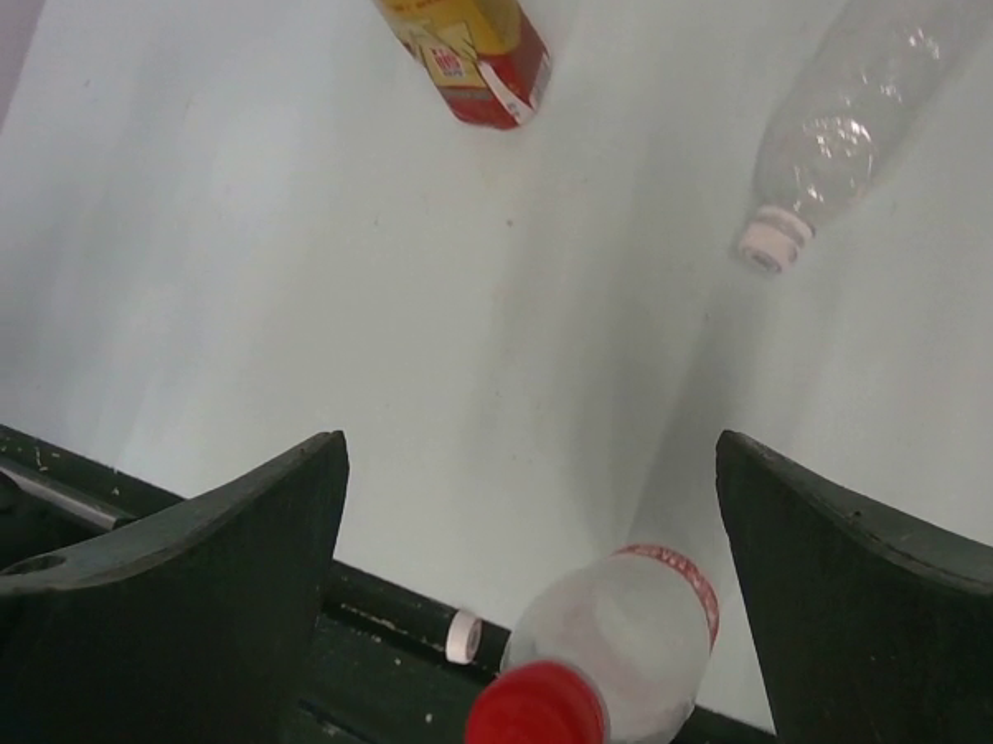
To get the red cap at <536, 716> to the position of the whitish round cap at <776, 236>, move it in camera terms 12 centimetres to the right, 15 centimetres up and 18 centimetres forward.
To place the red cap at <536, 716> at the bottle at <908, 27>, the robot would have to move it horizontally to the right in the image.
Relative to the red cap at <536, 716>, the bottle in camera depth is farther.
